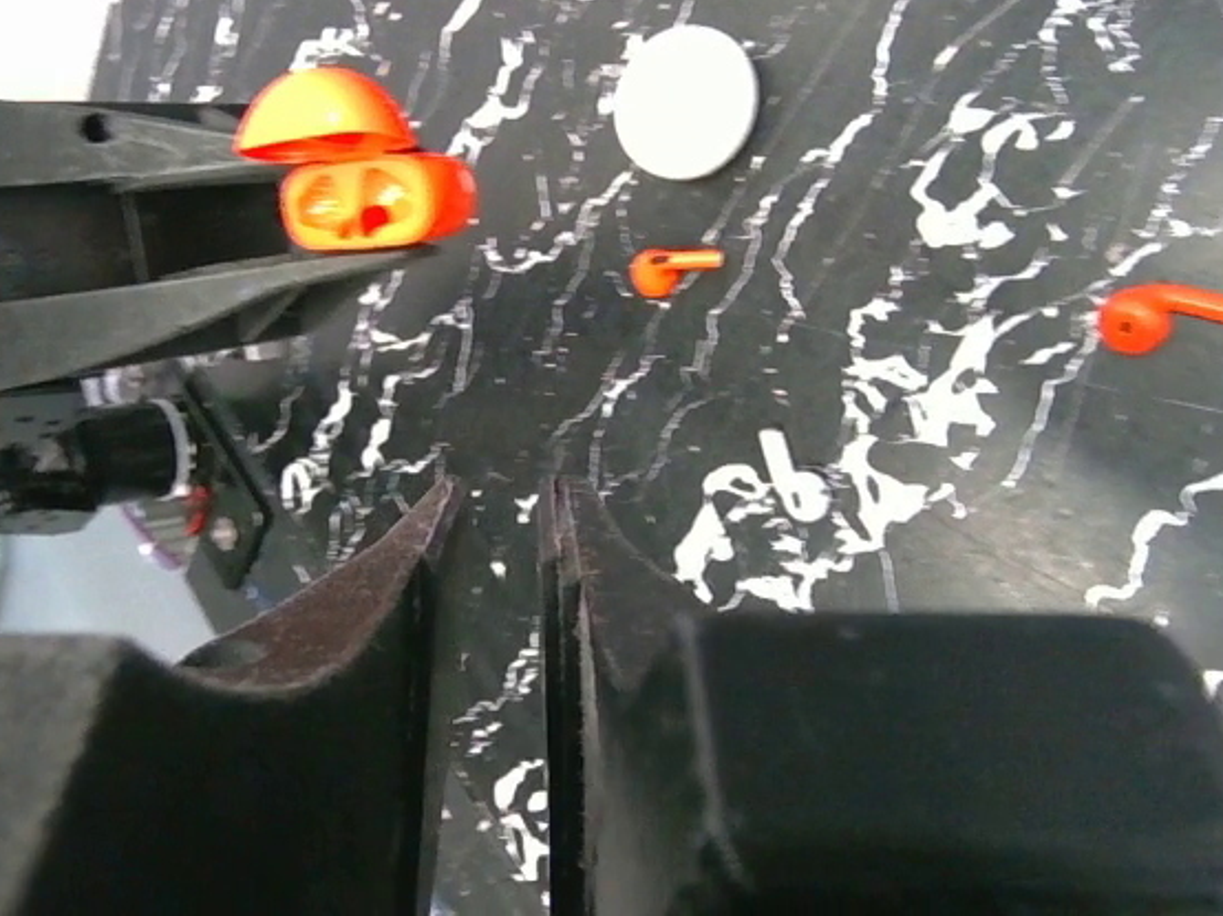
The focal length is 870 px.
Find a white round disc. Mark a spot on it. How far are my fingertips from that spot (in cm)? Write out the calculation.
Where the fingertips would meet: pixel (504, 492), depth ≈ 14.9 cm
White round disc: pixel (689, 93), depth ≈ 28.7 cm
Ahead = object depth − fingertip depth = 28.7 − 14.9 = 13.8 cm
Right of the fingertips ≈ 5.4 cm
Down from the fingertips ≈ -11.6 cm
Distance = √(ahead² + right² + down²) = √(13.8² + 5.4² + (-11.6)²) = 18.8 cm
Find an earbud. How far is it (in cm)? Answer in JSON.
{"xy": [1135, 318], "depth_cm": 21.0}
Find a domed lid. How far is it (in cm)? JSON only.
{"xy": [325, 111], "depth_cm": 18.4}
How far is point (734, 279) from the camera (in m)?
0.295
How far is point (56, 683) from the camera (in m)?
0.033
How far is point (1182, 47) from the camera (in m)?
0.211
